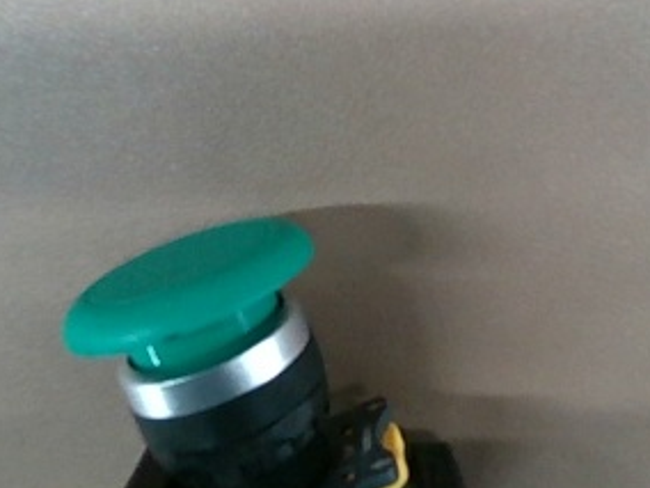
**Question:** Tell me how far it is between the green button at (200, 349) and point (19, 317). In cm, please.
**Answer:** about 5.6 cm

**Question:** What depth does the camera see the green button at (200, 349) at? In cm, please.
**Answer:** about 13.3 cm

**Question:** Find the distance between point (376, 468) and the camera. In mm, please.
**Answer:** about 138 mm

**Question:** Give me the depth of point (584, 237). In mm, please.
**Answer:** about 145 mm

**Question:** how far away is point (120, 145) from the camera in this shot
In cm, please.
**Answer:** about 15.7 cm

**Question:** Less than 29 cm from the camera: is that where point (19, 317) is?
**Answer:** yes

